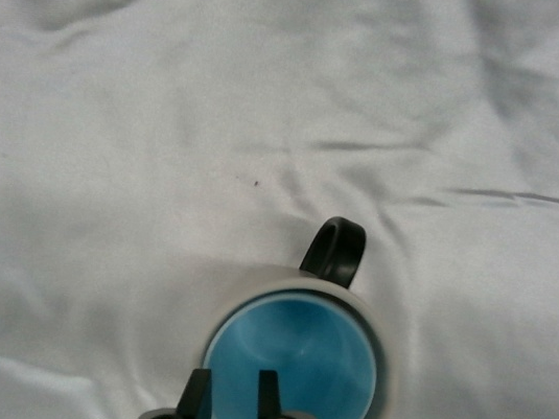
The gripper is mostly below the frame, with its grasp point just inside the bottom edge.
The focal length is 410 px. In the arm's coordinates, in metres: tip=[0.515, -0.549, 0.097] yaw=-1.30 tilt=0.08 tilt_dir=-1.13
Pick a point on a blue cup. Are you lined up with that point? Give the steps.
Blue cup: at (308, 373)
Going straight down, the gripper lands at: (232, 365)
Error right in the picture: about 0.041 m
Error up in the picture: about -0.008 m
Picture right, in the arm's axes = (cos(yaw), sin(yaw)) = (cos(-1.30), sin(-1.30)) = (0.267, -0.964)
Picture up, in the arm's axes = (-sin(yaw), cos(yaw)) = (0.964, 0.267)
Move = error right * picture right + error up * picture up = 0.041 * (0.267, -0.964) + (-0.008) * (0.964, 0.267) = (0.003, -0.042) m
Target = tip + move = (0.515, -0.549) + (0.003, -0.042) = (0.518, -0.591) m
Distance to move = sqrt(0.003^2 + (-0.042)^2) = 0.042 m
Lined up (within 0.02 m)? 0.042 >= 0.02, so no
